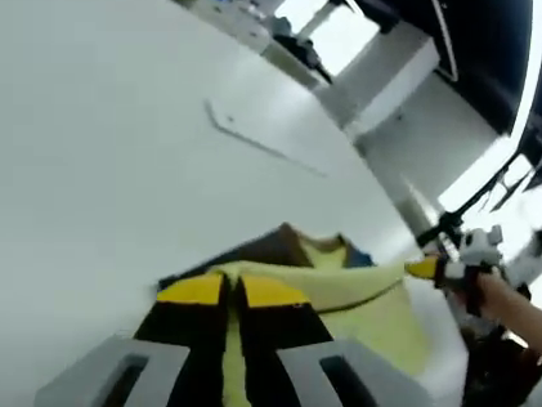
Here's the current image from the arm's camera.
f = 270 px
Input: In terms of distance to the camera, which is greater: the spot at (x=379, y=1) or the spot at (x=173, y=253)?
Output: the spot at (x=379, y=1)
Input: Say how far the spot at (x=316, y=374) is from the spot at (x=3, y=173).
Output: around 162 mm
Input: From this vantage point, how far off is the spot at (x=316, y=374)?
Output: around 60 mm
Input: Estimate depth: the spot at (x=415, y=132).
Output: around 4328 mm
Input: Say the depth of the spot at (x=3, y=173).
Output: around 90 mm
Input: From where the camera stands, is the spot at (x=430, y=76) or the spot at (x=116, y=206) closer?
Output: the spot at (x=116, y=206)
